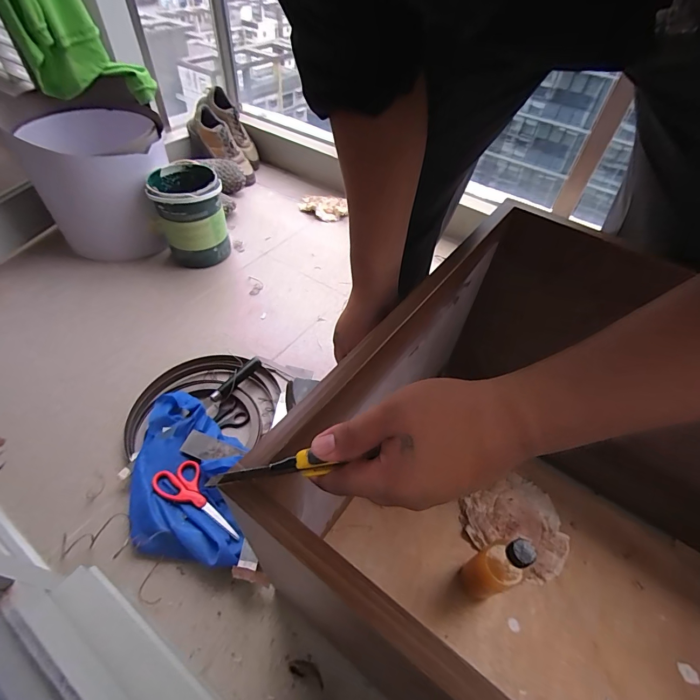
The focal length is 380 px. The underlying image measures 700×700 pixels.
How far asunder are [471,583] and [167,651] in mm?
423

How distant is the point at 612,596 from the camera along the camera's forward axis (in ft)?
1.96

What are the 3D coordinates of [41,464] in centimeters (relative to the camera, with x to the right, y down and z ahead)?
(-55.5, 20.6, 67.5)

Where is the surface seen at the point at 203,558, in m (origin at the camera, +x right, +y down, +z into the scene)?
(-0.221, 0.315, 0.567)

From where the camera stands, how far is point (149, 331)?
0.91 meters

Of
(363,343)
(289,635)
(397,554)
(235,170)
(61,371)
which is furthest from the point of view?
(235,170)

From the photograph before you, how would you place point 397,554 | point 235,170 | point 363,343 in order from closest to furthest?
point 363,343 → point 397,554 → point 235,170

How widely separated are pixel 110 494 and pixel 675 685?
918 mm

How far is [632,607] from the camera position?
0.59m

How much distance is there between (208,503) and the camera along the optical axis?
623 millimetres

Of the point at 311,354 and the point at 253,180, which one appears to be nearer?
the point at 311,354

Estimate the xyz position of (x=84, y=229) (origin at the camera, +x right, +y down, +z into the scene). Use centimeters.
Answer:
(-70.5, -32.1, 99.9)

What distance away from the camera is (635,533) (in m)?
0.66

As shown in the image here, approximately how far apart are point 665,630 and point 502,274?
1.975ft

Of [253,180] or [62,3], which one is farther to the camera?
[253,180]

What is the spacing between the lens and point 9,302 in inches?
36.45

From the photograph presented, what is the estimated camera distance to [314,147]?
1471 millimetres

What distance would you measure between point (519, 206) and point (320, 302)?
0.57 metres

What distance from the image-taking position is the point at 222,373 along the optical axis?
2.740 ft

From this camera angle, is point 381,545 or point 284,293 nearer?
point 381,545

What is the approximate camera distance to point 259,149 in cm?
142.3

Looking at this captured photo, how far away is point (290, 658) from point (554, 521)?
482 mm

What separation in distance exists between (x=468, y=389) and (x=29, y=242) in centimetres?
126.6
